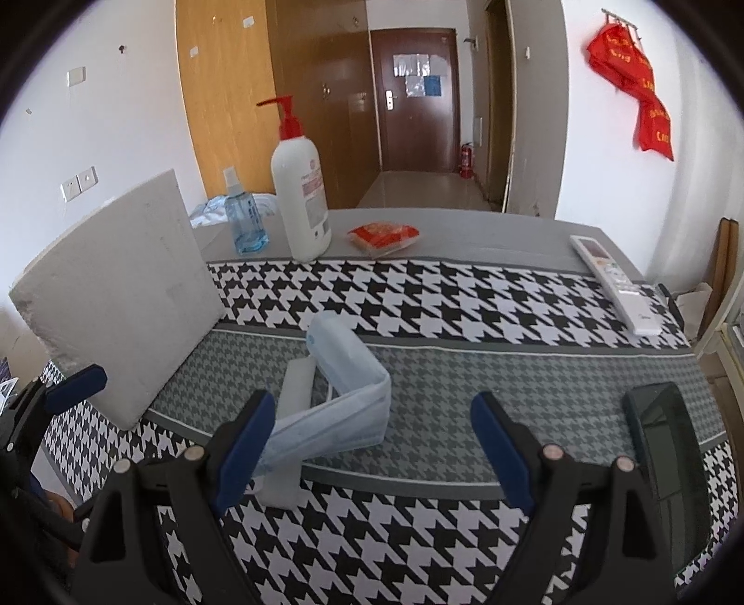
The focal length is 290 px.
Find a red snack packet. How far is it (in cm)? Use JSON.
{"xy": [384, 235], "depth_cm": 31.6}
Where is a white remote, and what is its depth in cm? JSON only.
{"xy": [614, 284], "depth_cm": 22.8}
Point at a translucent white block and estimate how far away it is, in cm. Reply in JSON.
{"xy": [295, 386], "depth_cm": 18.7}
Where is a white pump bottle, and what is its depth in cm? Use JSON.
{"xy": [302, 205], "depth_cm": 28.8}
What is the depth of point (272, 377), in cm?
21.1
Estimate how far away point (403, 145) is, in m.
3.16
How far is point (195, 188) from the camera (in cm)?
127.7
